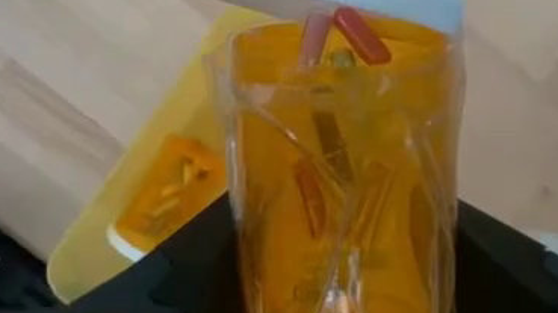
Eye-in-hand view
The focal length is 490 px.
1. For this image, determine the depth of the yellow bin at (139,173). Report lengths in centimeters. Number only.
25.6
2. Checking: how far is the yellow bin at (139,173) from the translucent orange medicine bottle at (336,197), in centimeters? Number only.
19.7
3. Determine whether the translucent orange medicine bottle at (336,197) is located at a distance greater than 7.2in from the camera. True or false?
False
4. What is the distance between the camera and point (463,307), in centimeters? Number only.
8.5
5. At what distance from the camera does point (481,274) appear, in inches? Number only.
3.0
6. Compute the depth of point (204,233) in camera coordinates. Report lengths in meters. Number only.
0.081
